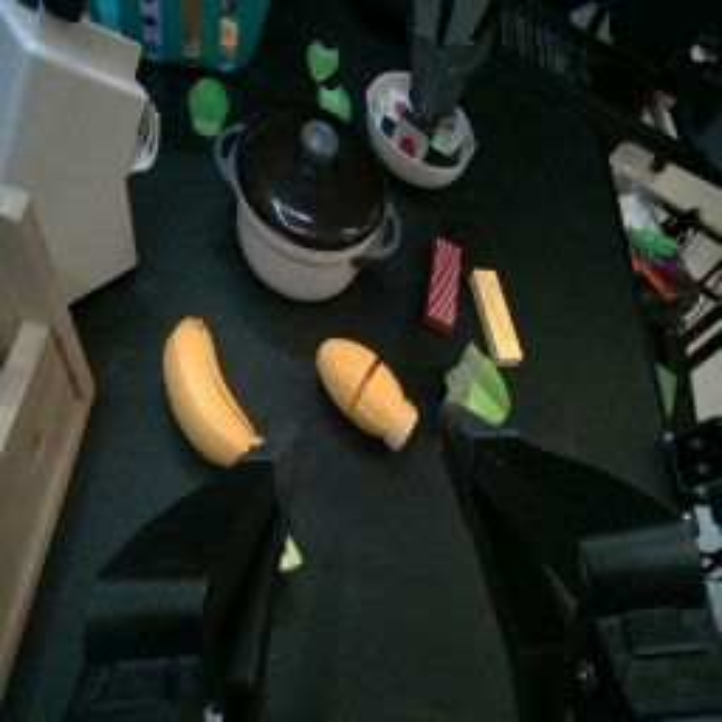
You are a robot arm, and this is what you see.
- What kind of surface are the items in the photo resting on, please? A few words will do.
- A dark, flat tabletop
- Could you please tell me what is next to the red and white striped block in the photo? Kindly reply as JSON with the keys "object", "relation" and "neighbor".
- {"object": "red and white striped block", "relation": "next to", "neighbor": "yellow block"}
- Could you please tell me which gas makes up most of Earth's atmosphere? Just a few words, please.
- Nitrogen gas
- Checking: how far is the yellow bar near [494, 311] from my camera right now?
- 345 millimetres, roughly.
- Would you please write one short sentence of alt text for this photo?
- A robot gripper reaches over a dark table with toy food and kitchen items.
